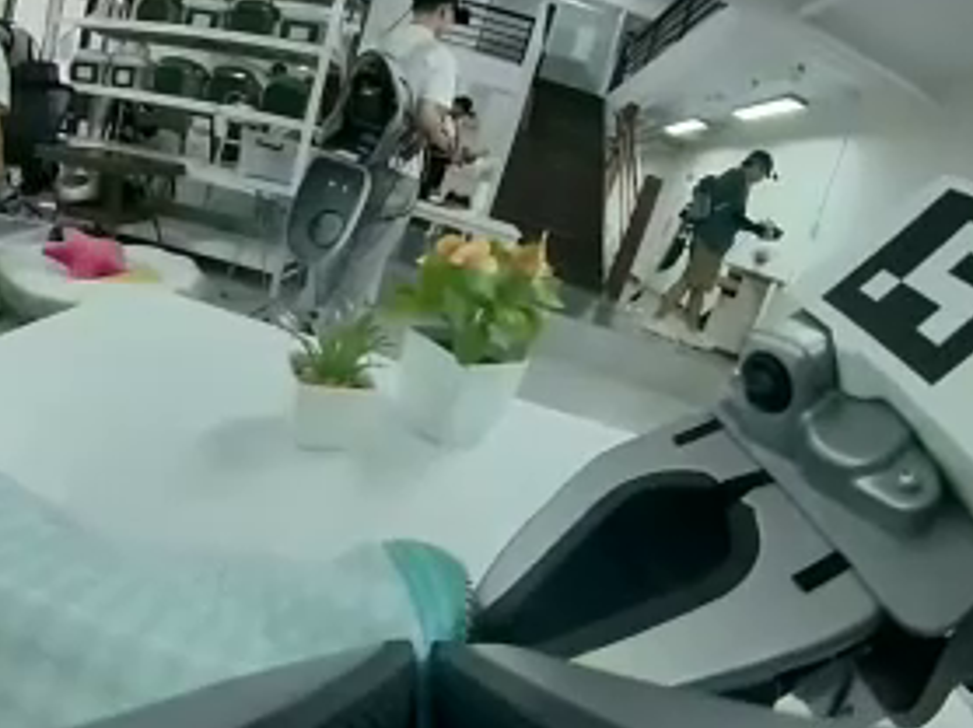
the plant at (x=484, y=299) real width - 8.7 centimeters
